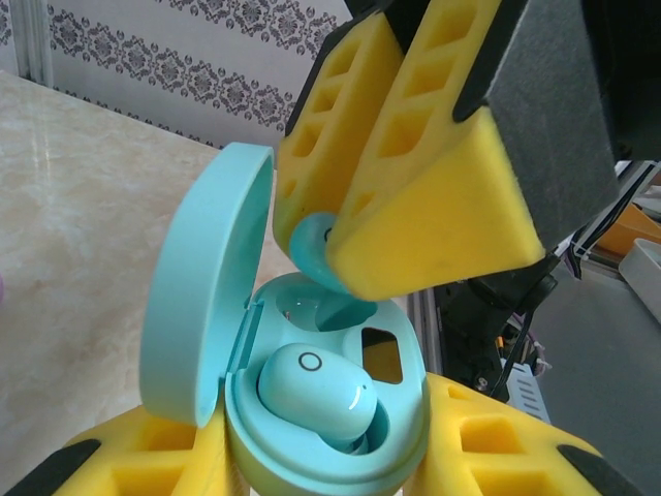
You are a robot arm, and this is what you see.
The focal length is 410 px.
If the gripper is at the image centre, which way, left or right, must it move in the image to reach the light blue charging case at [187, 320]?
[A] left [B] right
A
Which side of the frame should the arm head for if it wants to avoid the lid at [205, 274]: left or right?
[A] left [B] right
B
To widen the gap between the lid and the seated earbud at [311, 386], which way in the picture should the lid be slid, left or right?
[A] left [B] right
A
